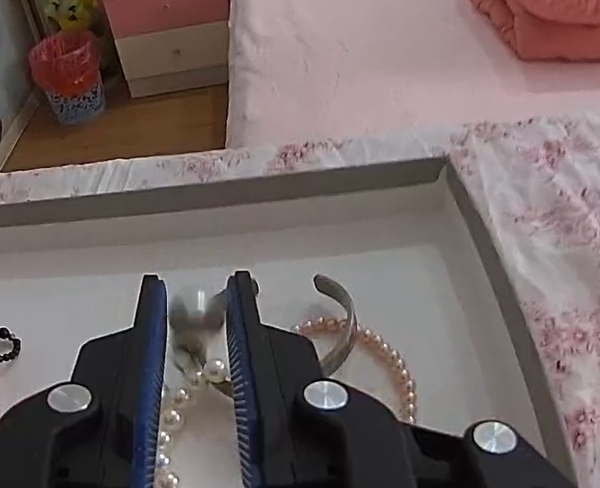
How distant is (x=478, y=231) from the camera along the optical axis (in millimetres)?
231

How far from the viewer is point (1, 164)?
1686 mm

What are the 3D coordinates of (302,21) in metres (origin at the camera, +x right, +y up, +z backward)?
(0.016, 0.514, -1.214)

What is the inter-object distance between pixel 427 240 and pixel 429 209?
0.016 meters

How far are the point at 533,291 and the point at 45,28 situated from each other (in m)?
2.314

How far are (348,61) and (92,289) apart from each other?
2.942 feet

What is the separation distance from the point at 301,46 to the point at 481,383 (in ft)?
3.378

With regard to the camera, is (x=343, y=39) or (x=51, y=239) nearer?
(x=51, y=239)

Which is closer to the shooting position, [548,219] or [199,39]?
[548,219]

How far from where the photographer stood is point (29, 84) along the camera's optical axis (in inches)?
75.82

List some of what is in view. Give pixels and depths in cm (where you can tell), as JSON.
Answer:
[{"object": "silvery bead", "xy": [195, 306]}, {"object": "grey tray", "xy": [161, 212], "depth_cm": 27.0}]

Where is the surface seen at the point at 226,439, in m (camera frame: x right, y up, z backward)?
(-0.025, -0.075, -0.200)

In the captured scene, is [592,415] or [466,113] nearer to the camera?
[592,415]

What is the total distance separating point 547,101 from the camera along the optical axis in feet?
2.930

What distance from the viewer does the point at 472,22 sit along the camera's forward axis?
44.39 inches

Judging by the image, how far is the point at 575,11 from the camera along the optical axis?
86.6 cm

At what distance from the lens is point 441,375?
0.212 meters

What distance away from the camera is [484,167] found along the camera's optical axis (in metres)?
0.304
